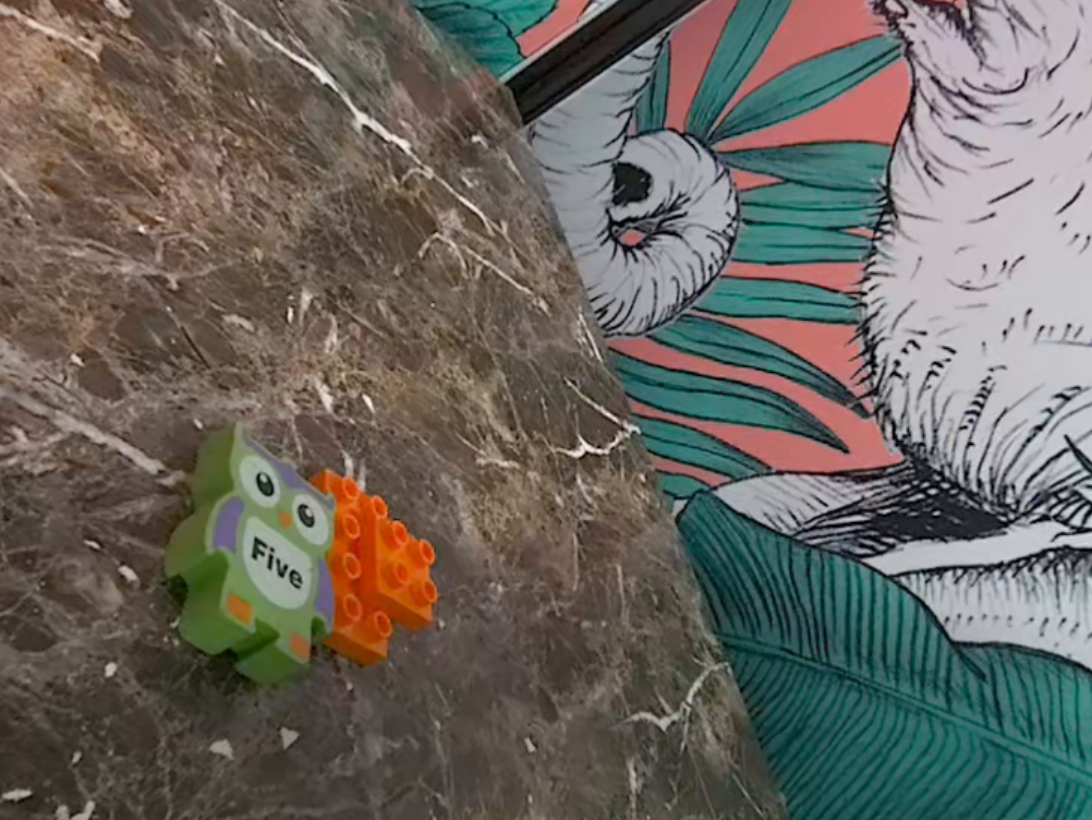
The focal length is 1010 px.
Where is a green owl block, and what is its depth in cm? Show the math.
Position in the image: (249, 547)
Endpoints: (177, 529), (330, 581)
Apparent span = sqrt((330 - 177)^2 + (581 - 529)^2) = 162 px
Actual span: about 5.2 cm
Distance = focal length * actual span / apparent span = 1010 * 5.2 / 162 = 32.4 cm
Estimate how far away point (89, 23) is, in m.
0.380
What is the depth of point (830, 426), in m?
0.777
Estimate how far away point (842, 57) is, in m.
0.795
